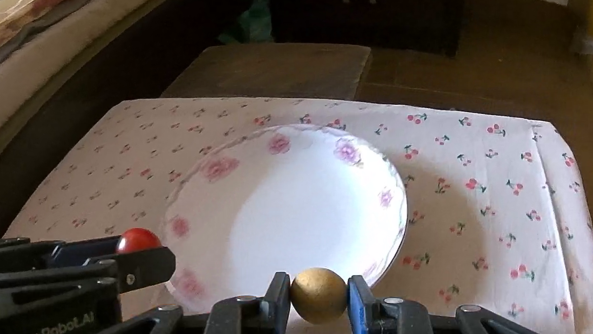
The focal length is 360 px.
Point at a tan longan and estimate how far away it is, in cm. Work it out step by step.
Position in the image: (317, 291)
Edge pixels: (318, 267), (318, 324)
Size in pixels = 324 − 267 = 57 px
Physical size ≈ 2.2 cm
Depth = focal length × physical size / size in pixels = 360 × 2.2 / 57 = 13.9 cm
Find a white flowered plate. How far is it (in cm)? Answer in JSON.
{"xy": [290, 198], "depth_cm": 29.4}
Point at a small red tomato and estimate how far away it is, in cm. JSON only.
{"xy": [134, 239], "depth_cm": 17.6}
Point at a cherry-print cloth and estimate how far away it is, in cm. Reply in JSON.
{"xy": [500, 227], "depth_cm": 25.5}
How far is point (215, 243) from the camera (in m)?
0.272
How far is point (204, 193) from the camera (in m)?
0.291
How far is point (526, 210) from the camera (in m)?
0.260
